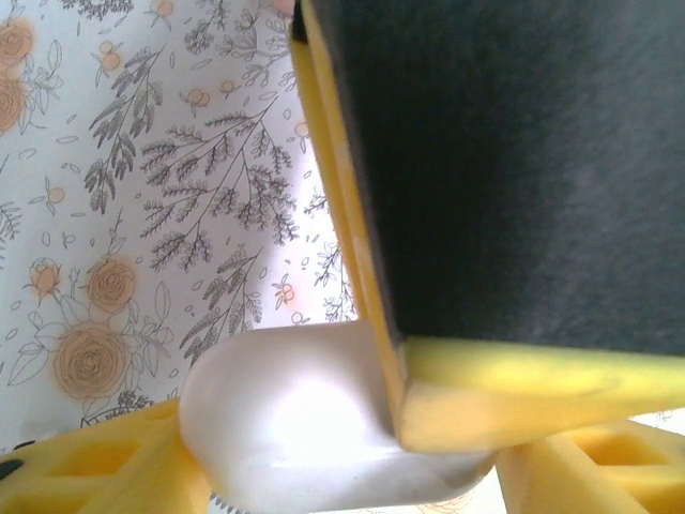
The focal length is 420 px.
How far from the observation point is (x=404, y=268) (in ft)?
0.108

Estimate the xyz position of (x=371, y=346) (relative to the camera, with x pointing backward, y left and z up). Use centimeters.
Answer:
(-6.8, -0.4, -1.4)

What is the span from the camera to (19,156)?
0.246m

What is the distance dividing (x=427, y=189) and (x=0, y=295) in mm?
283

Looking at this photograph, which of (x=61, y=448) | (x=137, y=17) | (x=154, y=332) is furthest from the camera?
(x=137, y=17)

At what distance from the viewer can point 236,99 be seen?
0.249 meters

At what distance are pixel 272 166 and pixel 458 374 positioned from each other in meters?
0.219

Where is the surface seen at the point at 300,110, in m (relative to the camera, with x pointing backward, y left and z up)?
(-0.246, 0.027, 0.087)

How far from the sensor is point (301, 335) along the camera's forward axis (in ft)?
0.230

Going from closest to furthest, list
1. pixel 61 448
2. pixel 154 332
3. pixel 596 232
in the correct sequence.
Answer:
pixel 596 232, pixel 61 448, pixel 154 332

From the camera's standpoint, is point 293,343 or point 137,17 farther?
point 137,17

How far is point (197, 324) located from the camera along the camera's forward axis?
0.734ft

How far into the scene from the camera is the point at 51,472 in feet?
0.198

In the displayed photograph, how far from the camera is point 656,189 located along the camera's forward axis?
0.032 m

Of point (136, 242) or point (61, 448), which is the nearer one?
point (61, 448)

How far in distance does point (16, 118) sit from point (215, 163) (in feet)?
0.422

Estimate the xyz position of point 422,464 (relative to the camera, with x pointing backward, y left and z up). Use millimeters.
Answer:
(-69, -13, -34)

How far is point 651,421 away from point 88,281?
30.6 cm

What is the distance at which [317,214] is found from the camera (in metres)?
0.234

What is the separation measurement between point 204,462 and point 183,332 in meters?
0.169

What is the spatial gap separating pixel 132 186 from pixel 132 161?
16mm

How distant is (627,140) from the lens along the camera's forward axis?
0.031 metres

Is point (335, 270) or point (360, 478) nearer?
point (360, 478)
